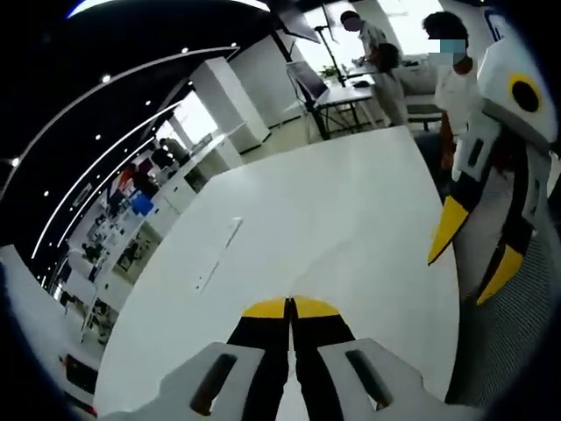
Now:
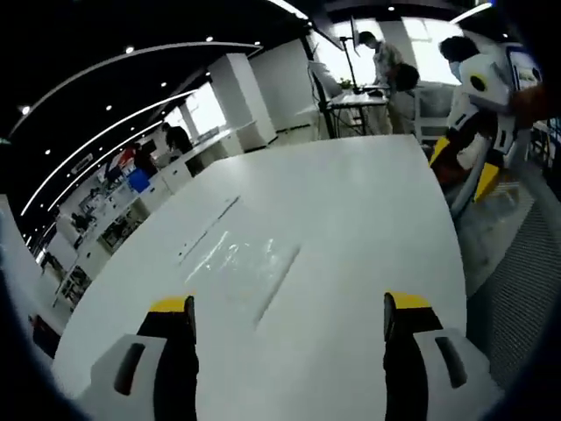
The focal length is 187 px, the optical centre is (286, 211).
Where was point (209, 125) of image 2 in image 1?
[201, 134]
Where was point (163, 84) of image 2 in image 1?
[147, 103]
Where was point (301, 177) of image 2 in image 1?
[300, 190]
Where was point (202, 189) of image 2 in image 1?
[205, 208]
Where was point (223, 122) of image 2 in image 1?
[215, 127]
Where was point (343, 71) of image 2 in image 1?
[324, 58]
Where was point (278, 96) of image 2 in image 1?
[264, 93]
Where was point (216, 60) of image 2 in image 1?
[195, 68]
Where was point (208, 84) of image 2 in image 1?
[192, 93]
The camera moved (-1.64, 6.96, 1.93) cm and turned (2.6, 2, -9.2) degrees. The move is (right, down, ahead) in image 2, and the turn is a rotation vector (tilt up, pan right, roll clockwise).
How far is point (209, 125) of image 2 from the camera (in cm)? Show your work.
Match in image 1: (201, 134)
Lens distortion: too large to triangulate
Estimated depth ≈ 489.0 cm
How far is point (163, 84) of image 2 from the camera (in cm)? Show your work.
Match in image 1: (147, 103)
Lens distortion: too large to triangulate
Estimated depth ≈ 304.1 cm
